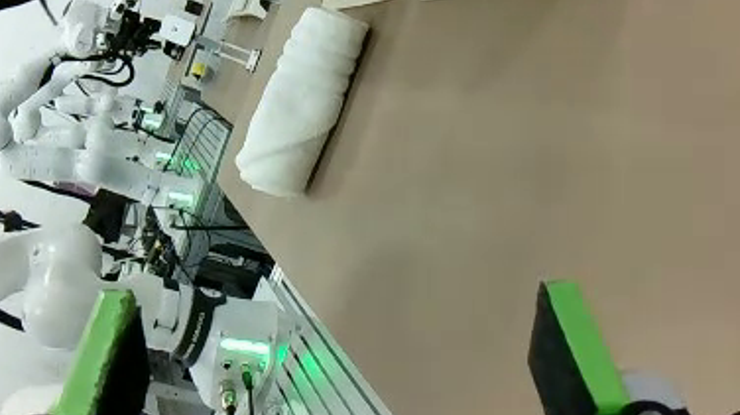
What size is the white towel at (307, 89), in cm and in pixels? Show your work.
True span ≈ 20.9 cm
Endpoints: (261, 192), (341, 14)
Span in the image = √((341 − 261)² + (192 − 14)²) = 195 px
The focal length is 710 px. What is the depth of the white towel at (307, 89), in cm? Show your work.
Depth = focal length × true span / span in the image = 710 × 20.9 / 195 = 76.1 cm
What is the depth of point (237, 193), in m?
1.068
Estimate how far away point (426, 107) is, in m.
0.591
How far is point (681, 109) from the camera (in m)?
0.329
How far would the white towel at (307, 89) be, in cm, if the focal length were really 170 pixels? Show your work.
Depth = focal length × true span / span in the image = 170 × 20.9 / 195 = 18.2 cm
